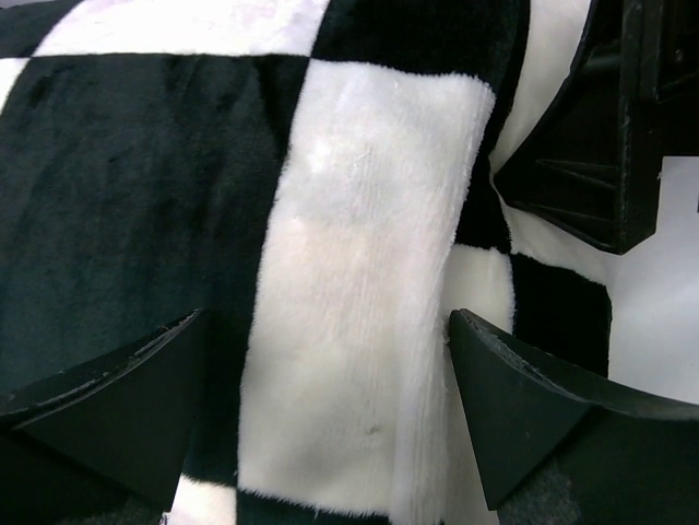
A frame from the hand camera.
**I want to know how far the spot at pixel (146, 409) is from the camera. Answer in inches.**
3.9 inches

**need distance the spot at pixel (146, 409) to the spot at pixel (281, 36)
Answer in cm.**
18.4 centimetres

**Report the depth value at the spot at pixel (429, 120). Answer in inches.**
7.2 inches

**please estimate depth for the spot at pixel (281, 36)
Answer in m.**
0.212 metres

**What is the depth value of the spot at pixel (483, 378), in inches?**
4.5 inches

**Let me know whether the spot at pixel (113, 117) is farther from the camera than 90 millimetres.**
yes

